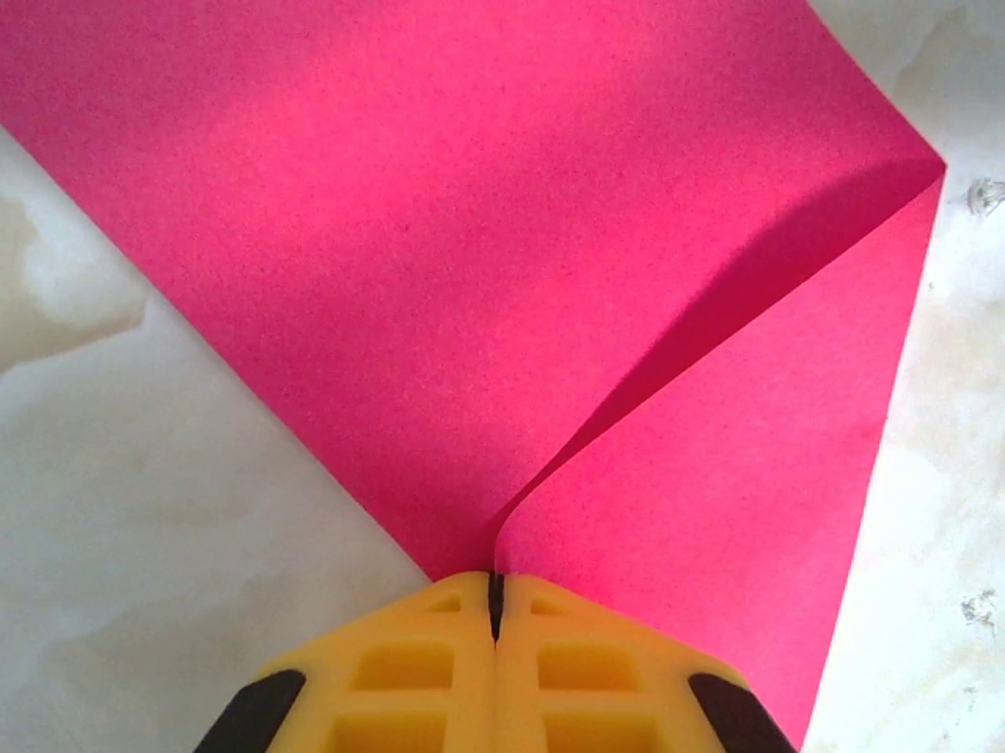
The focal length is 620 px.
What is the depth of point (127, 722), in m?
0.084
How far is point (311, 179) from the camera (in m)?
0.079
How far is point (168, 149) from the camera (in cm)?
7.5
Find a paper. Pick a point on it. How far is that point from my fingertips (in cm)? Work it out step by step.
Where the fingertips would meet: pixel (497, 607), depth: about 9.4 cm
Paper: pixel (434, 218), depth: about 8.4 cm
Ahead = object depth - fingertip depth = 8.4 - 9.4 = -1.0 cm
Right of the fingertips: about -0.9 cm
Down from the fingertips: about -5.6 cm
Total distance = sqrt(ahead^2 + right^2 + down^2) = sqrt((-1.0)^2 + (-0.9)^2 + (-5.6)^2) = 5.8 cm
